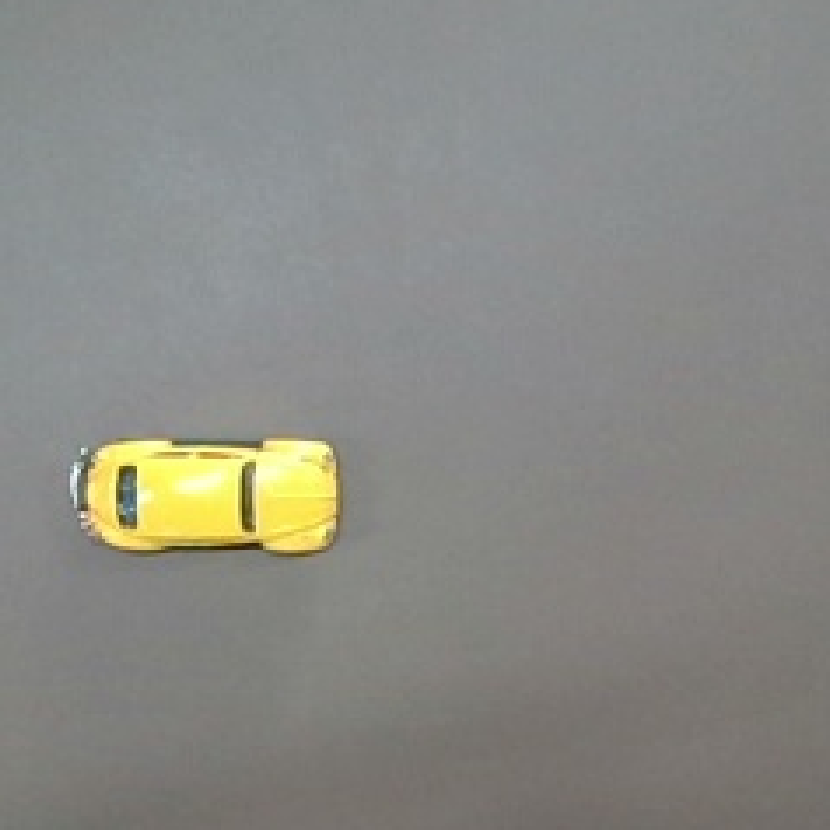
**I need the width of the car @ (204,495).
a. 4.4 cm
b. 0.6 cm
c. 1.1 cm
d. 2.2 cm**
a

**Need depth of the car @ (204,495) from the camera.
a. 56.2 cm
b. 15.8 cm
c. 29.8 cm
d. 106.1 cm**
a

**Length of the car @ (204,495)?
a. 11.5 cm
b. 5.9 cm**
a

